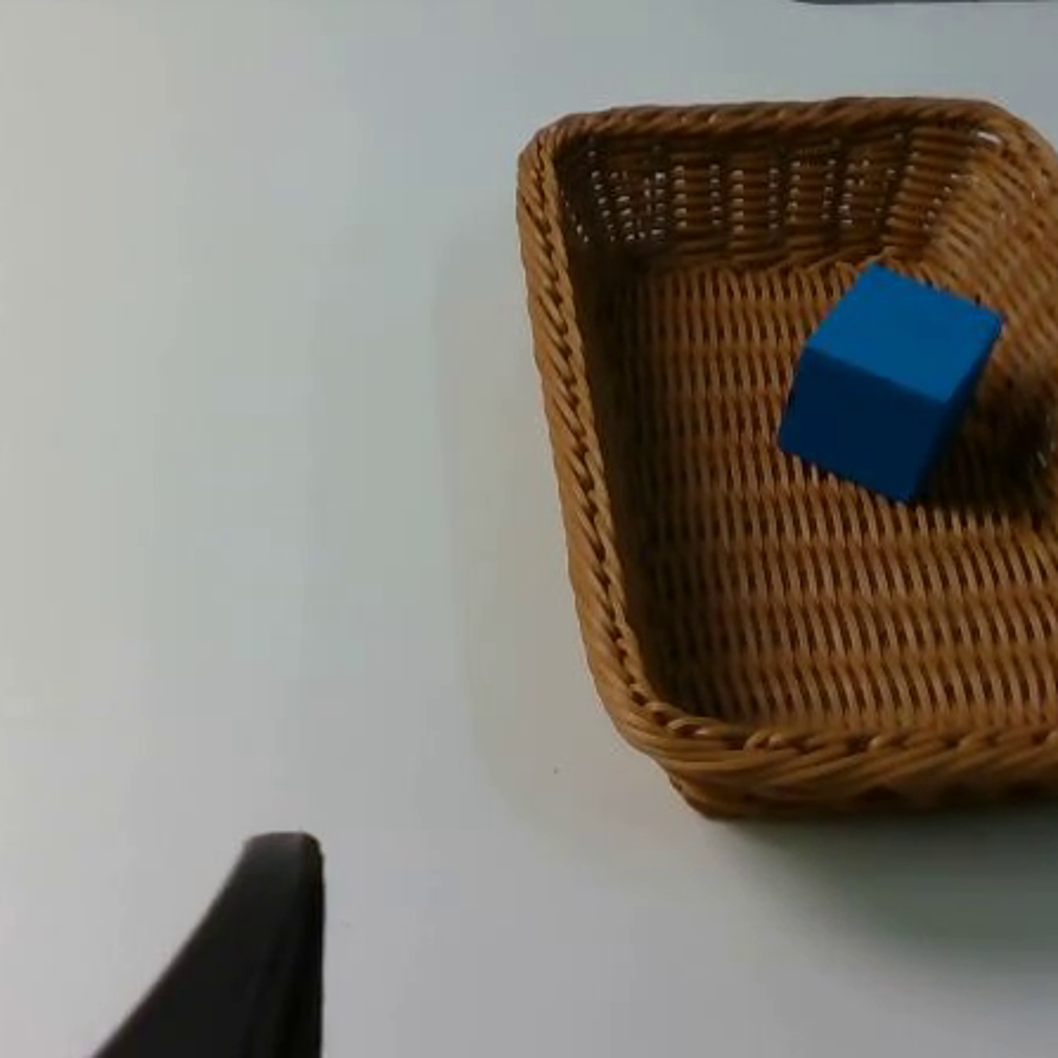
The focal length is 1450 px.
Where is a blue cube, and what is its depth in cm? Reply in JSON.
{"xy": [886, 379], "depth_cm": 47.3}
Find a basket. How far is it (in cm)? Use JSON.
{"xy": [573, 517], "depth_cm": 43.9}
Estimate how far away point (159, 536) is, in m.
0.519
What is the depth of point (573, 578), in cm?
42.5
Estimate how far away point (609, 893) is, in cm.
42.6
